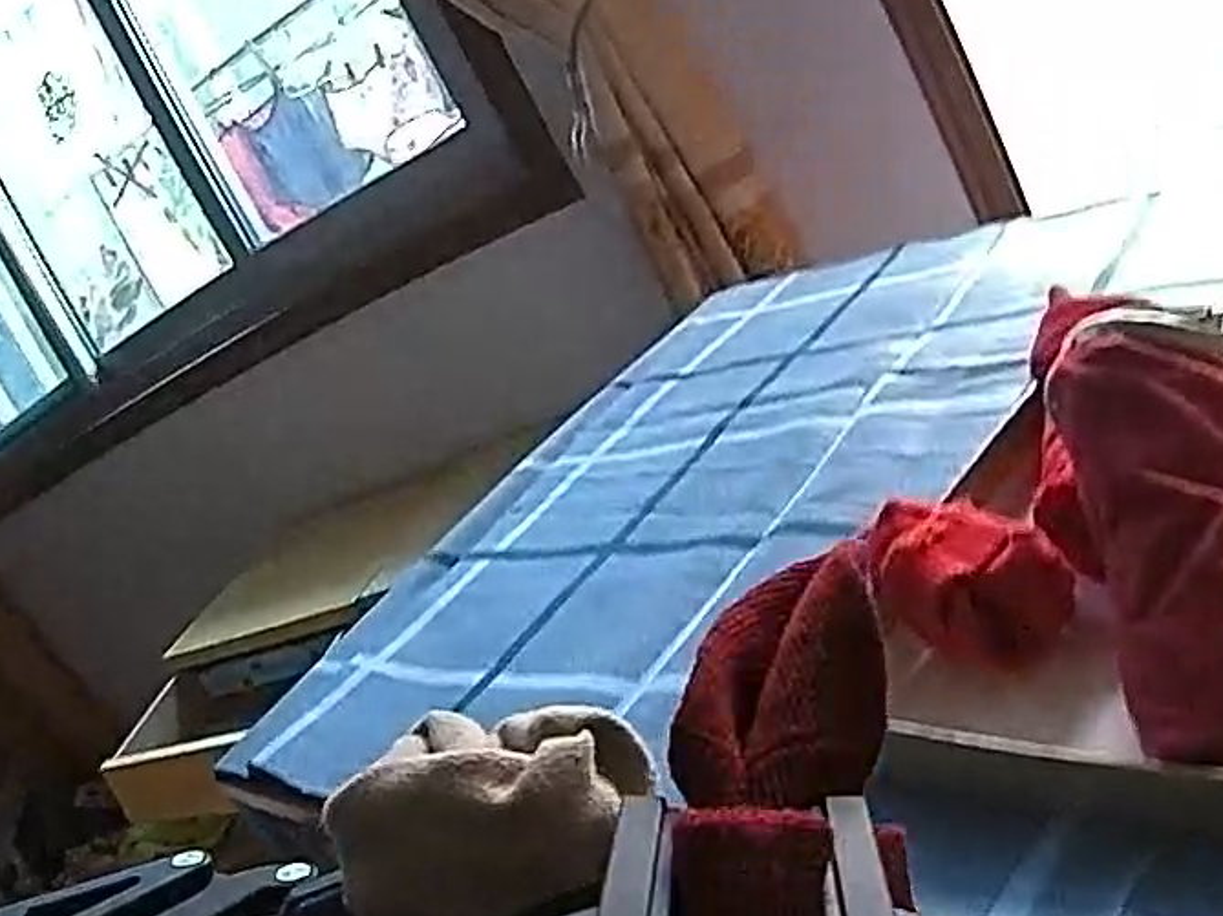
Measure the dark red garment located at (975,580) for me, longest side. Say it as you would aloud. Seven centimetres.
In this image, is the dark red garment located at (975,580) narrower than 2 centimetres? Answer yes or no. No.
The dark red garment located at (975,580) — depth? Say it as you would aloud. Thirty-six centimetres.
